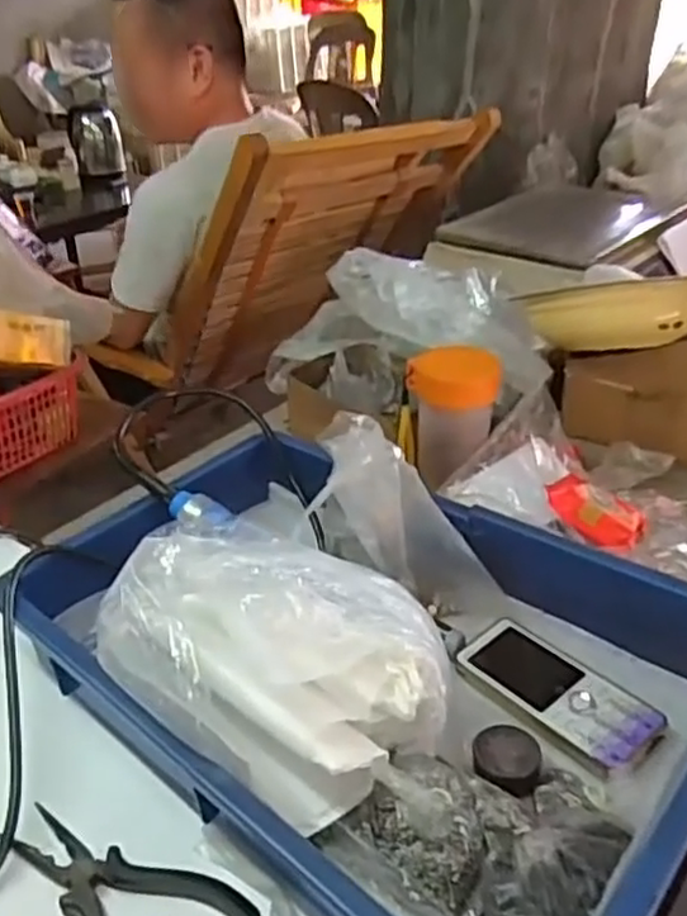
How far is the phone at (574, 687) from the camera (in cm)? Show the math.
Opposite edges: (468, 643), (648, 753)
True span across the line of sight ~ 13.1 cm
Apparent span = sqrt((648 - 468)**2 + (753 - 643)**2) = 211 px
Focal length ~ 800 px
Depth = focal length * true span / apparent span = 800 * 13.1 / 211 = 49.7 cm
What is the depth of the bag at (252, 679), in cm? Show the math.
Opposite edges: (150, 533), (431, 753)
True span across the line of sight ~ 20.3 cm
Apparent span = sqrt((431 - 150)**2 + (753 - 533)**2) = 357 px
Depth = focal length * true span / apparent span = 800 * 20.3 / 357 = 45.5 cm
